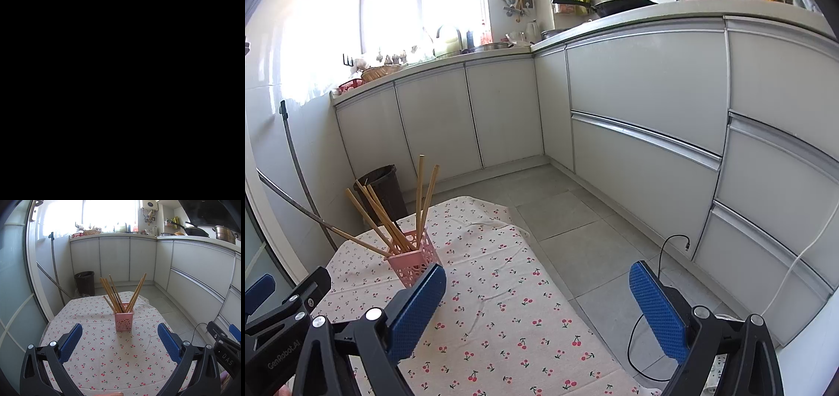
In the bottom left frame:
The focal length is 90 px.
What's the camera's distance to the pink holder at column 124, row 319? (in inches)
13.8in

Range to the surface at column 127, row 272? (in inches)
51.8in

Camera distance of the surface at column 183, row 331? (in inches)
25.4in

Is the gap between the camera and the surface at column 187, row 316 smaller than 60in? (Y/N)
Y

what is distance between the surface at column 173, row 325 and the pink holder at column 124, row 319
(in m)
0.624m

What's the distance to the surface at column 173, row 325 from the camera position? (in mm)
722mm

